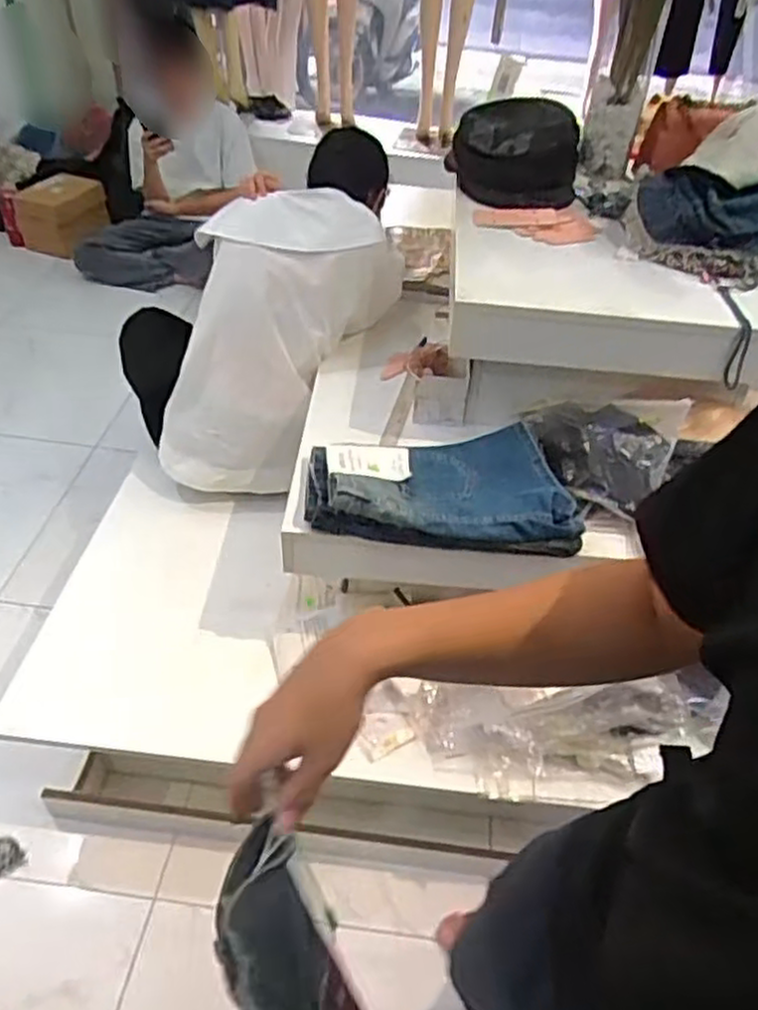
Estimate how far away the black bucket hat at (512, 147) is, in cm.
141.3
